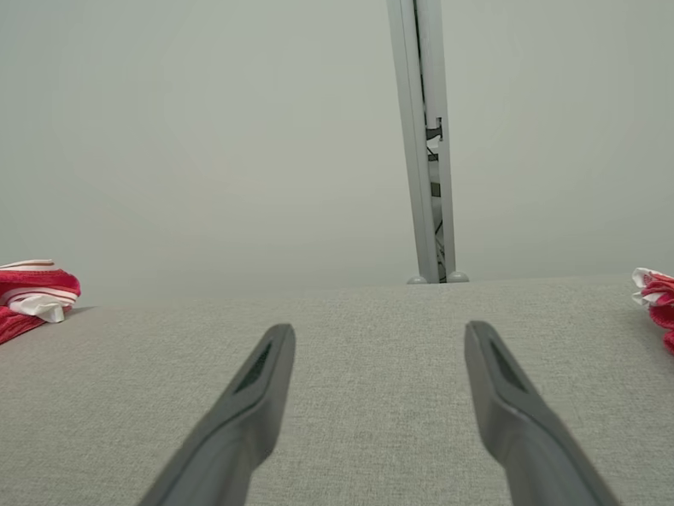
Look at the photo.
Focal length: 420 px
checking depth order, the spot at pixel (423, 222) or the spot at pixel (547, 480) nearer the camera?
spot at pixel (547, 480)
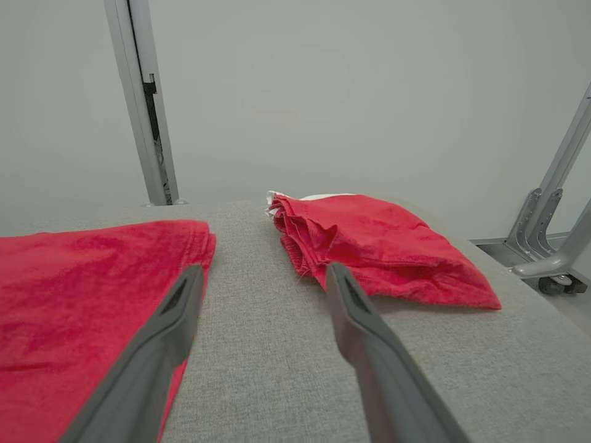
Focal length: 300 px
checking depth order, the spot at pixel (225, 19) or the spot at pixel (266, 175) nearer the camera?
spot at pixel (225, 19)
